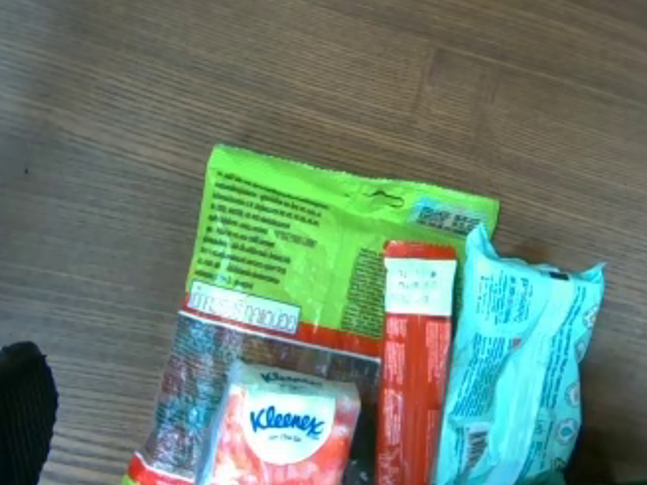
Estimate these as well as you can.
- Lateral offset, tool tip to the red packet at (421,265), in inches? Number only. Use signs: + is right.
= +0.8
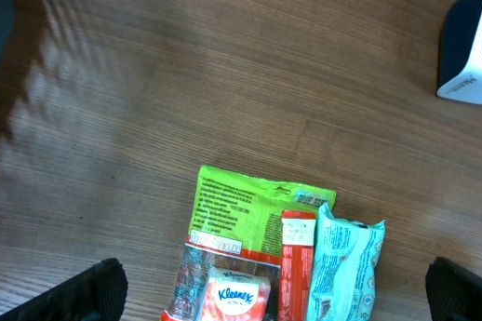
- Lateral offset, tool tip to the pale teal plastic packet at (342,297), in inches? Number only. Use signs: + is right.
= +2.5
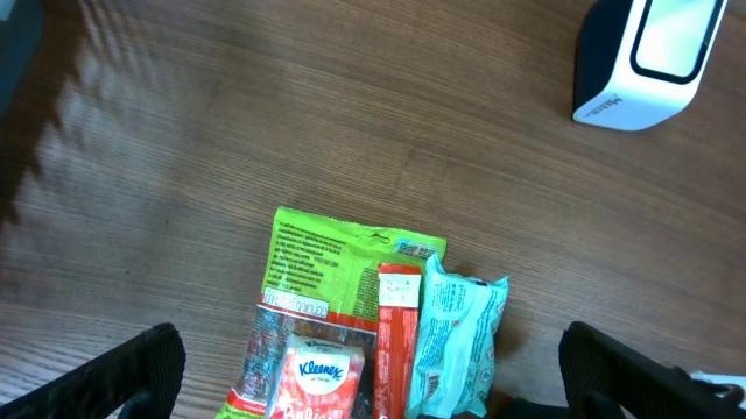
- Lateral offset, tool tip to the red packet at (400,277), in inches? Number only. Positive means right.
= +0.8
